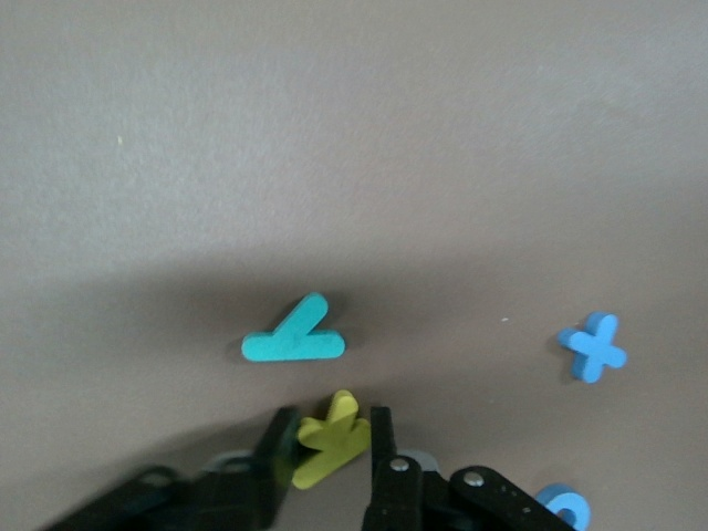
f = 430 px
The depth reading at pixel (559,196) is 17.7 cm.
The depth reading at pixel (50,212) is 13.3 cm.
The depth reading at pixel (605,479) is 19.5 cm.
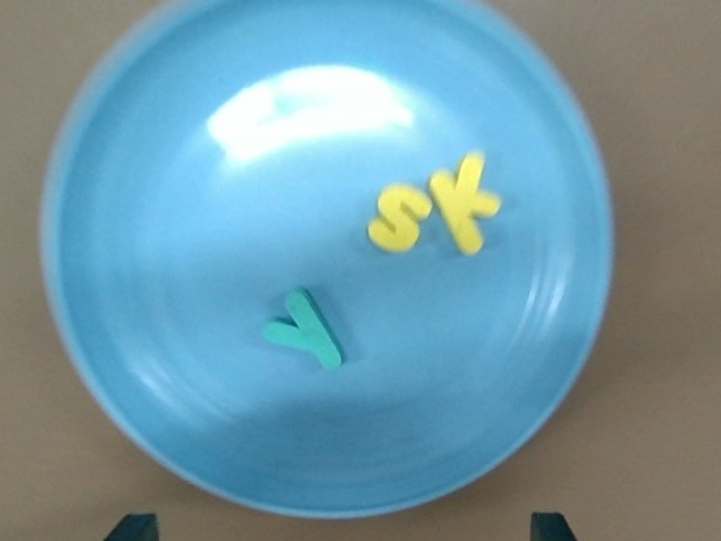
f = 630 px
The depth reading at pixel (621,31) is 23.3 cm.
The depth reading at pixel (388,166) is 23.5 cm.
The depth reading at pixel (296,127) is 23.2 cm.
